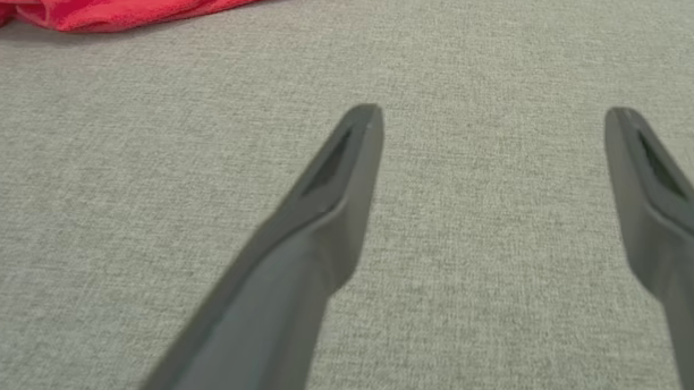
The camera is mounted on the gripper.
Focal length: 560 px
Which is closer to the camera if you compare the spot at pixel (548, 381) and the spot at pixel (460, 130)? The spot at pixel (548, 381).
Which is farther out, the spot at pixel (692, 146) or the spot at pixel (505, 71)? The spot at pixel (505, 71).
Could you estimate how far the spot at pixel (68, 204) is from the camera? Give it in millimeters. 234 mm.
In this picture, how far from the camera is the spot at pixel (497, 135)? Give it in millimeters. 238 mm.
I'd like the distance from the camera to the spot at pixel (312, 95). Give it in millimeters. 265 mm.
